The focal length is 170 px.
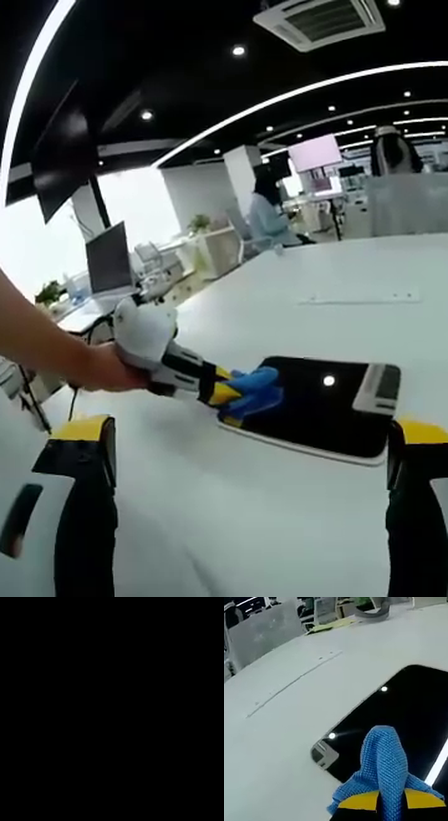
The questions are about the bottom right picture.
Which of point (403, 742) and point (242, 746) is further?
point (242, 746)

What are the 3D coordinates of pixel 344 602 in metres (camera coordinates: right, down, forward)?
(0.023, -2.915, 4.048)

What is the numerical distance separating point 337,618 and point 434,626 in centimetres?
254.7

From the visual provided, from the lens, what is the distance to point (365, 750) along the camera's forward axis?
0.436 ft

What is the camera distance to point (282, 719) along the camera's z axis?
26.9 cm

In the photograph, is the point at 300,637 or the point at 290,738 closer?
the point at 290,738

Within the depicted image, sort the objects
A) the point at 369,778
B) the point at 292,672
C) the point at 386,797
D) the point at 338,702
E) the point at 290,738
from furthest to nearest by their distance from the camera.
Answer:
the point at 292,672 → the point at 338,702 → the point at 290,738 → the point at 369,778 → the point at 386,797

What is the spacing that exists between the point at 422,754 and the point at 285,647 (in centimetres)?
79.2

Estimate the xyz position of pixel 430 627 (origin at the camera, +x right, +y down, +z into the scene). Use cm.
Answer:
(30.0, -28.6, 46.1)

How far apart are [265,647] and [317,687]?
2.690 ft

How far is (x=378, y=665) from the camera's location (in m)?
0.310

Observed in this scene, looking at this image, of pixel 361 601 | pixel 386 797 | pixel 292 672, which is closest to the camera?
pixel 386 797

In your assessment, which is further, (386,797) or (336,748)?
(336,748)

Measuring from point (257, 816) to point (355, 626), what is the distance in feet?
2.492

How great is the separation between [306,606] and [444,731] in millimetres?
4107

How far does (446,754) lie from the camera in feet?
0.410

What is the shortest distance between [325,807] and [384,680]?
0.671 feet

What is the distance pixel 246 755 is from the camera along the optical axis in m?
0.231

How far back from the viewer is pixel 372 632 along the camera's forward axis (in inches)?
20.91

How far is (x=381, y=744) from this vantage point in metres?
0.125

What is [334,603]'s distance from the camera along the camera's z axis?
95.43 inches

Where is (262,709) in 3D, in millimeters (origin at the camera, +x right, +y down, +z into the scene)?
(-152, -1, 324)

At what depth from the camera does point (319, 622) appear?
2422 millimetres
